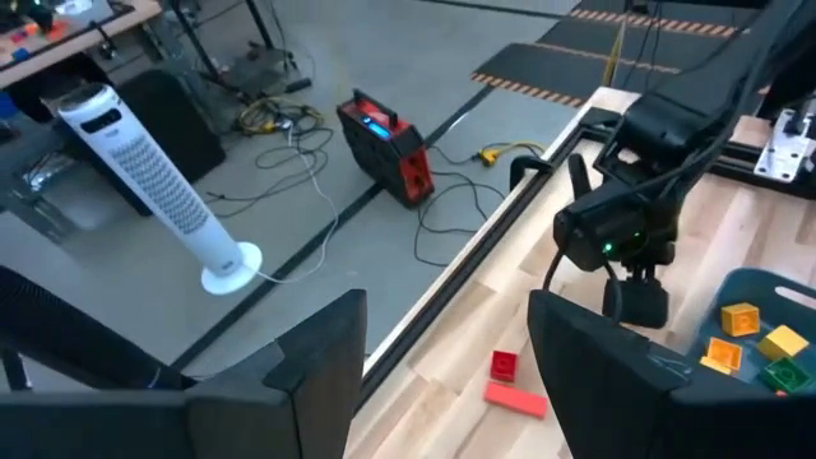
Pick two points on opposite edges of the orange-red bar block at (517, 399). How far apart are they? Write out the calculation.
Real size ≈ 7.6 cm
Edges: (485, 390), (546, 409)
Size in pixels = √((546 - 485)² + (409 - 390)²) = 64 px
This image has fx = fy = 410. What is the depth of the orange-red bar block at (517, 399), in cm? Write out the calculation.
Distance = focal length · real size / size in pixels = 410 · 7.6 / 64 = 48.7 cm
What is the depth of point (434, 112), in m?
2.50
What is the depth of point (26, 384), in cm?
172.9
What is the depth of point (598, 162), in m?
0.40
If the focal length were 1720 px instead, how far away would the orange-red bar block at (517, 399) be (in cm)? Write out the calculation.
Distance = focal length · real size / size in pixels = 1720 · 7.6 / 64 = 204.2 cm
